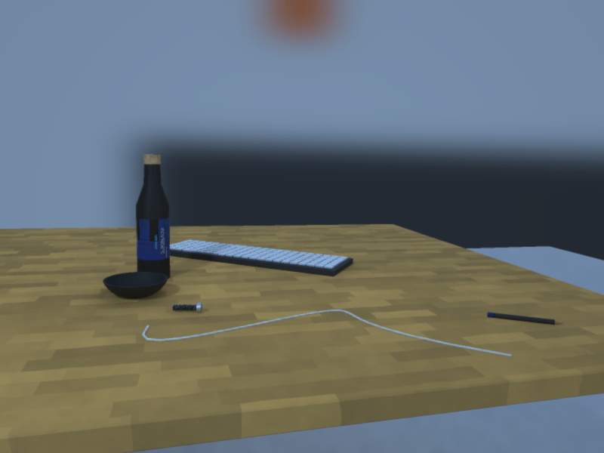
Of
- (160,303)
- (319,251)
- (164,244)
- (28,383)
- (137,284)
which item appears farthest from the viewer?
(319,251)

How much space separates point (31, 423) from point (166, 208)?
0.53m

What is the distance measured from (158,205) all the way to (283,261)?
0.926 ft

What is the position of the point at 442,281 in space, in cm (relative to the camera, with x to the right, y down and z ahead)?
(27.6, 10.9, 99.1)

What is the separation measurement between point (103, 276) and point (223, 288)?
0.24 metres

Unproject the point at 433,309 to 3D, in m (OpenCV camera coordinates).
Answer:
(0.212, 0.133, 0.816)

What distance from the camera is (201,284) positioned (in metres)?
0.92

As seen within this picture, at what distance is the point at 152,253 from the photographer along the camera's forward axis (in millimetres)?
925

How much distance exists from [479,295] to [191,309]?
504 millimetres

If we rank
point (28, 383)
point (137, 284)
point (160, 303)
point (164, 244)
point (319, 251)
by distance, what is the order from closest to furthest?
point (28, 383)
point (160, 303)
point (137, 284)
point (164, 244)
point (319, 251)

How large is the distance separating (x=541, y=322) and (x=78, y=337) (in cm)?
65.4

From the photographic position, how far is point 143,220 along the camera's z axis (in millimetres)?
916

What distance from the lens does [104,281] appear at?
0.82 meters

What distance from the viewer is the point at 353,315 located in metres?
0.77

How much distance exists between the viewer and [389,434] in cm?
199.9

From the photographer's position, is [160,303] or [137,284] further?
[137,284]

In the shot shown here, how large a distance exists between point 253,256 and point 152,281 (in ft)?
0.88

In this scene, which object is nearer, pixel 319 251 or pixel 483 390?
pixel 483 390

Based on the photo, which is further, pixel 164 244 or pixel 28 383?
pixel 164 244

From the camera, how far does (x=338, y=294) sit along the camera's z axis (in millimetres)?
882

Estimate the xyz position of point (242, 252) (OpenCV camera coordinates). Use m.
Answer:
(-0.133, 0.058, 1.133)

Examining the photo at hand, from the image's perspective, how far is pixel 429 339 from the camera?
67.5 centimetres

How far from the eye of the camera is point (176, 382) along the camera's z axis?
536mm
